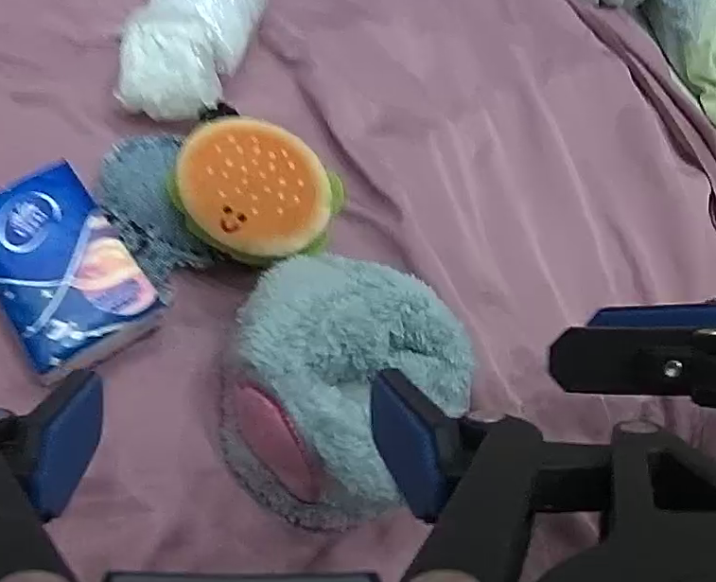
measured depth of the spot at (310, 512) ... 249 mm
measured depth of the spot at (242, 432) ... 244 mm
measured depth of the spot at (392, 555) ... 269 mm
measured depth of the spot at (313, 520) ... 251 mm
measured depth of the spot at (248, 203) ... 256 mm
measured depth of the spot at (259, 564) ... 244 mm
the spot at (599, 97) distance from viewpoint ... 486 mm
the spot at (242, 432) distance from the spot at (313, 520) ... 43 mm
